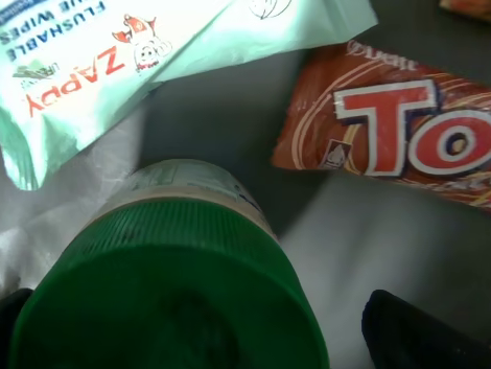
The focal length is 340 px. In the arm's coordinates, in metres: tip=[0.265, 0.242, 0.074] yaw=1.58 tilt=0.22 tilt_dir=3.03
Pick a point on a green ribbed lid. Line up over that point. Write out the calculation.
Green ribbed lid: at (167, 298)
Going straight down, the gripper lands at: (193, 237)
Offset right in the image ≈ -0.006 m
Offset up in the image ≈ 0.020 m, after correcting for the viewing angle (in raw pixels, the point is below the landing spot)
Image right, in the arm's axes = (cos(yaw), sin(yaw)) = (cos(1.58), sin(1.58)) = (-0.009, 1.000)
Image up, in the arm's axes = (-sin(yaw), cos(yaw)) = (-1.000, -0.009)
Move = offset right * image right + offset up * image up = -0.006 * (-0.009, 1.000) + 0.020 * (-1.000, -0.009) = (-0.020, -0.006) m
New position = tip + move = (0.265, 0.242) + (-0.020, -0.006) = (0.245, 0.236) m
Length of the move = sqrt((-0.020)^2 + (-0.006)^2) = 0.021 m
Lined up to begin with (within 0.02 m)? 0.021 >= 0.02, so no
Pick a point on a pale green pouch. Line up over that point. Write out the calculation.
Pale green pouch: at (63, 61)
Going straight down, the gripper lands at: (193, 237)
Offset right in the image ≈ -0.038 m
Offset up in the image ≈ 0.067 m
Image right, in the arm's axes = (cos(yaw), sin(yaw)) = (cos(1.58), sin(1.58)) = (-0.009, 1.000)
Image up, in the arm's axes = (-sin(yaw), cos(yaw)) = (-1.000, -0.009)
Move = offset right * image right + offset up * image up = -0.038 * (-0.009, 1.000) + 0.067 * (-1.000, -0.009) = (-0.067, -0.039) m
New position = tip + move = (0.265, 0.242) + (-0.067, -0.039) = (0.198, 0.203) m
Length of the move = sqrt((-0.067)^2 + (-0.039)^2) = 0.078 m
Lined up to begin with (within 0.02 m)? 0.078 >= 0.02, so no
